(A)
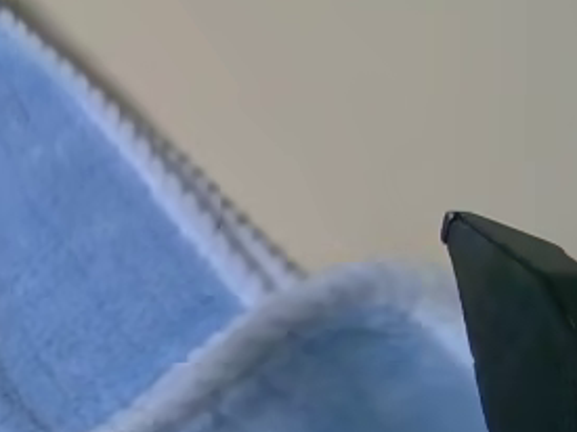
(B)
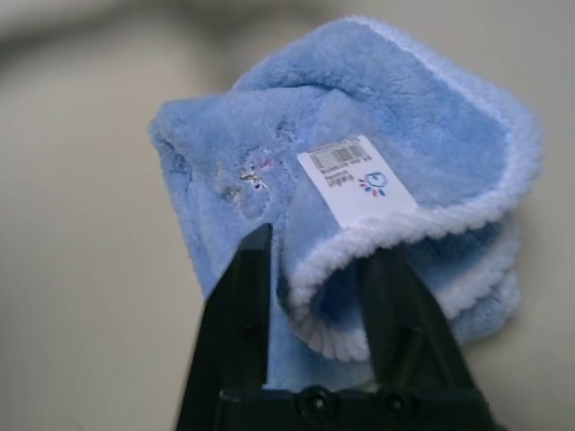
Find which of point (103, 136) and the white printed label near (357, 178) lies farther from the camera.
point (103, 136)

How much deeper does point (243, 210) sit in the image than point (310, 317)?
approx. 0.034 metres

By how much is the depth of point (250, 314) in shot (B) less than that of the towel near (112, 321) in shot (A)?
0.147 metres

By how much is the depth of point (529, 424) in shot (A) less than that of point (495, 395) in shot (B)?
0.034 metres

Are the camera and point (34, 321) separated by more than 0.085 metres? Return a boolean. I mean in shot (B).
true

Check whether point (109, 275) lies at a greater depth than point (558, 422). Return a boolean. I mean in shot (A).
true

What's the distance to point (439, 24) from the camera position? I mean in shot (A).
approx. 0.237 metres

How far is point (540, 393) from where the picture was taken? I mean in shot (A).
approx. 0.103 metres

